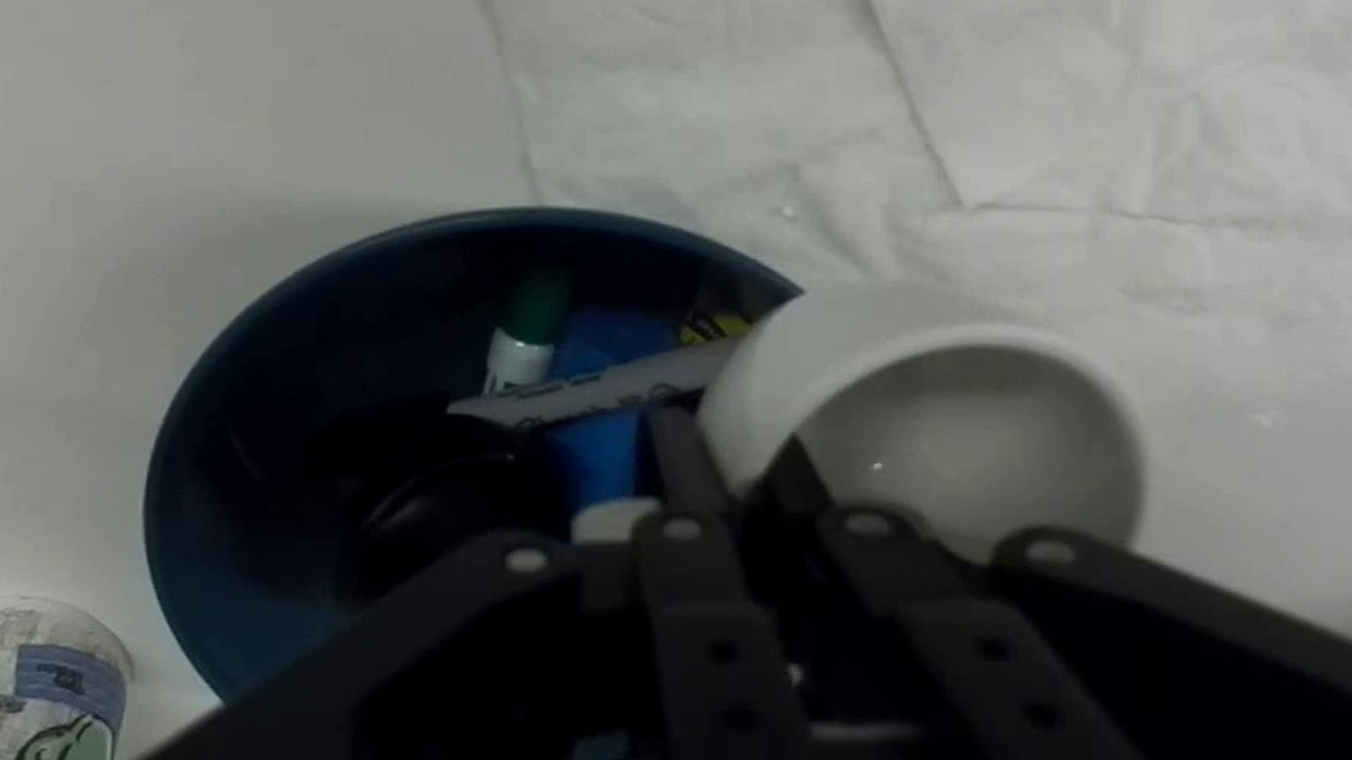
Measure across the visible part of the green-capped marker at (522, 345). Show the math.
Physical size ≈ 3.2 cm
Endpoints: (508, 389), (547, 270)
Apparent size = √((547 − 508)² + (389 − 270)²) = 125 px
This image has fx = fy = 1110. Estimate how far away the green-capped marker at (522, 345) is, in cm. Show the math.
Distance = focal length × physical size / apparent size = 1110 × 3.2 / 125 = 28.4 cm
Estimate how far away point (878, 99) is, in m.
0.263
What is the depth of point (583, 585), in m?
0.123
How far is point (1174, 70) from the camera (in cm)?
26.1
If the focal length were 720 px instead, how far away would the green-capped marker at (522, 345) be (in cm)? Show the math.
Distance = focal length × physical size / apparent size = 720 × 3.2 / 125 = 18.4 cm
